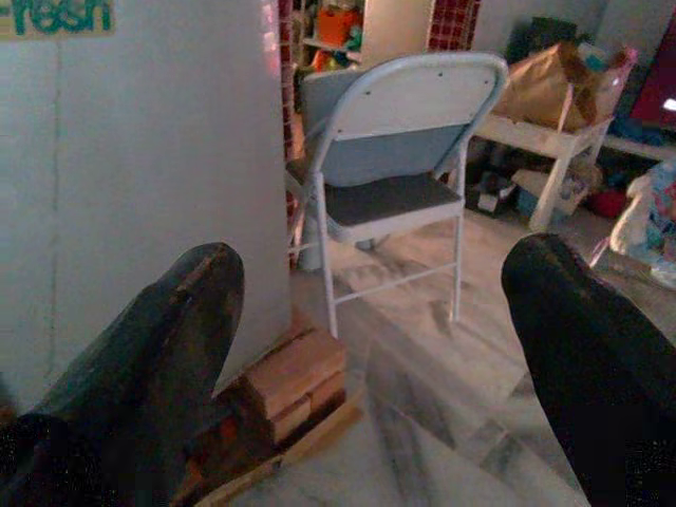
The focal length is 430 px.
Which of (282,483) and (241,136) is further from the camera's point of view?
(282,483)

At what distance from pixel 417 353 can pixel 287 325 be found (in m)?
0.42

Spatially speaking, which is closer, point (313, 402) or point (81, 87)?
point (81, 87)

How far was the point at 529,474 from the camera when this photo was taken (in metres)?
0.87

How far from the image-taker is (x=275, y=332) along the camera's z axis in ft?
2.73

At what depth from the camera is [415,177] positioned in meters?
1.11

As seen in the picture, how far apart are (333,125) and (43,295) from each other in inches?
21.39

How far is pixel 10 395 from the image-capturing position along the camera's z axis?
47.6cm

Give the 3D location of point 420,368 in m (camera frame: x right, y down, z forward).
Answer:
(0.212, 0.297, 1.079)

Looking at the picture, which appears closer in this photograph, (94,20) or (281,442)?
(94,20)

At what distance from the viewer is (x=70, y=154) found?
1.405ft

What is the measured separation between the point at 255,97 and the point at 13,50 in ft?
0.93

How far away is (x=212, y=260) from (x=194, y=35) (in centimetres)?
49.1

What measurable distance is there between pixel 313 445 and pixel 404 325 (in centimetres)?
45.1

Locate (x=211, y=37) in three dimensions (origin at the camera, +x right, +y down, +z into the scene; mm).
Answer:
(-150, -255, 504)

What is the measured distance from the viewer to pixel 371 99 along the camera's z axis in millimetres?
780

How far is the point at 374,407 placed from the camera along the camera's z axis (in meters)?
0.98

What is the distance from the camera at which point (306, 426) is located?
0.88 meters

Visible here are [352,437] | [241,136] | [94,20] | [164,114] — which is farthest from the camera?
[352,437]

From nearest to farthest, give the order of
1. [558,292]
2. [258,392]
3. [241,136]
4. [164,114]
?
[558,292] → [164,114] → [241,136] → [258,392]

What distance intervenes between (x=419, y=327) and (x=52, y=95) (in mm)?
1014

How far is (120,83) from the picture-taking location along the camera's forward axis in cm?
44.1

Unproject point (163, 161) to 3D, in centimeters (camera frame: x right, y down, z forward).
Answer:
(-21.0, -10.8, 51.0)
